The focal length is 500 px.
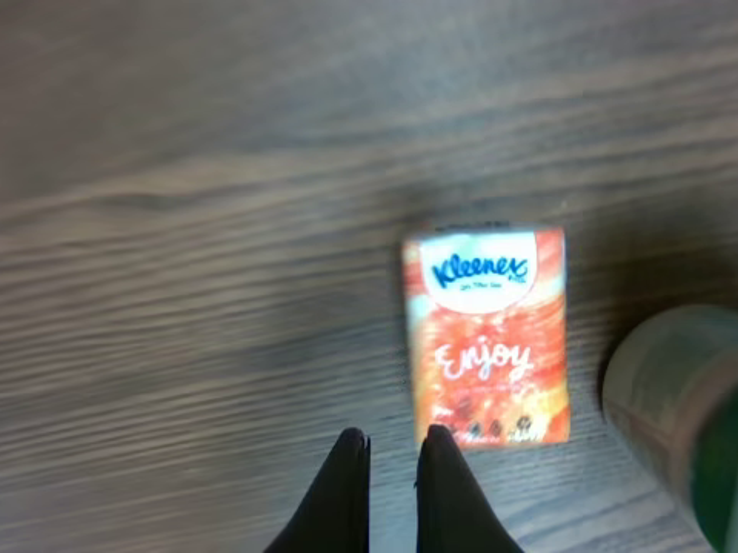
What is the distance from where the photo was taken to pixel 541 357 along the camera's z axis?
0.143 meters

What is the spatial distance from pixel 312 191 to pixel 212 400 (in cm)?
9.1

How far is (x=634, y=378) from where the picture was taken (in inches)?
6.46

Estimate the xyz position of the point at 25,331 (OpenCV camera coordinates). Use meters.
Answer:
(-0.133, 0.021, 0.197)

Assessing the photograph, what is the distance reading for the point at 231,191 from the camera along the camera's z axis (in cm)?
18.4

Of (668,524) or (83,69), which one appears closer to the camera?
(83,69)

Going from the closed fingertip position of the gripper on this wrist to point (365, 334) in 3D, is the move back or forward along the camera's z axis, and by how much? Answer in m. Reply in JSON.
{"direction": "forward", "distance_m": 0.096}

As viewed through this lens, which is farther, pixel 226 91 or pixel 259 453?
pixel 259 453

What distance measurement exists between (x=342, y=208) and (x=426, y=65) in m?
0.058

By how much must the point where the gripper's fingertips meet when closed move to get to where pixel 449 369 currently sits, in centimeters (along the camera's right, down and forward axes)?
(2.1, -0.7, 4.9)

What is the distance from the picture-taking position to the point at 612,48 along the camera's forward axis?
170 millimetres

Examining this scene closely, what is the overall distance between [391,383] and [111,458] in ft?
0.387

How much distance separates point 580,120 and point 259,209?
12.0 centimetres

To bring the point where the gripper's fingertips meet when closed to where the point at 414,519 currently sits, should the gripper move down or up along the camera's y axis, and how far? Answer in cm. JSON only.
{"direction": "down", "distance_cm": 6.6}

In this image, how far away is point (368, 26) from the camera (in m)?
0.172

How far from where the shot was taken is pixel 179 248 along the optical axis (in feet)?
0.619

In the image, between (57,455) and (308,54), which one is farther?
(57,455)

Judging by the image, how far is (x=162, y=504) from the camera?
0.207 m

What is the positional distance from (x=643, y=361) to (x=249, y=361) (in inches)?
5.58

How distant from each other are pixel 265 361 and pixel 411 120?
0.106 meters

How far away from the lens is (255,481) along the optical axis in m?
0.204

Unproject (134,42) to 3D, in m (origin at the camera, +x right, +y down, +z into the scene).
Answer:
(-0.082, -0.082, 0.177)

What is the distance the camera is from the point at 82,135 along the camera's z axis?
0.601ft

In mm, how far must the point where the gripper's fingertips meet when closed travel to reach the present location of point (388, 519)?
128

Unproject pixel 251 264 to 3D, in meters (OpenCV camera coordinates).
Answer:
(-0.044, -0.004, 0.188)
